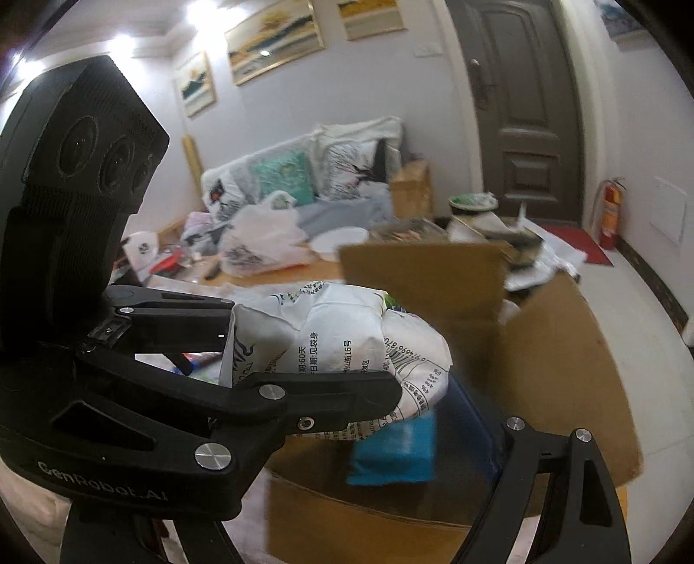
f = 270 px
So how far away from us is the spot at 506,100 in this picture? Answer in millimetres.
Somewhere near 1230 mm.
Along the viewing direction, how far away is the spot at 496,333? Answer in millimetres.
The camera is 196 mm from the spot at 496,333.
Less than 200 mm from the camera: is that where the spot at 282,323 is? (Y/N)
Y.
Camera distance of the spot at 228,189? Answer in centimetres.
I'd say 190.8 cm.
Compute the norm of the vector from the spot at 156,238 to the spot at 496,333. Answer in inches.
They're about 86.9 in apart.
